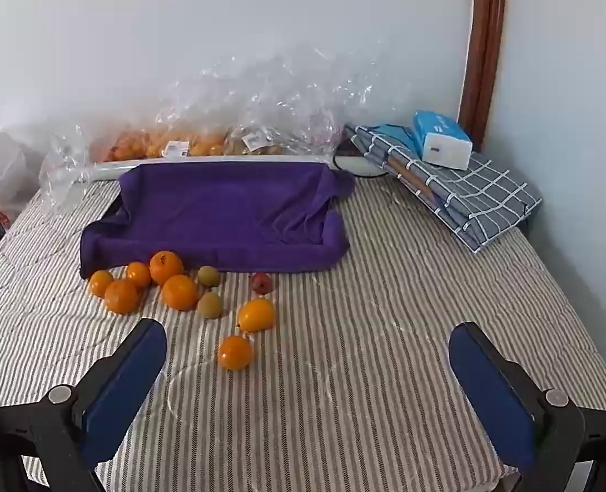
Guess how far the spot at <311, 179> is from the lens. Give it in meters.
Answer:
Somewhere near 0.529 m.
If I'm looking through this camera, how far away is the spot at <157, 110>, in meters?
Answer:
Approximately 0.646 m.
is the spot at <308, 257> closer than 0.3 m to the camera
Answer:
no
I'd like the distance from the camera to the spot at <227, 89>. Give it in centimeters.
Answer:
Its depth is about 61.4 cm.
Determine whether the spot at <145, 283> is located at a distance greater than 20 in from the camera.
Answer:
no
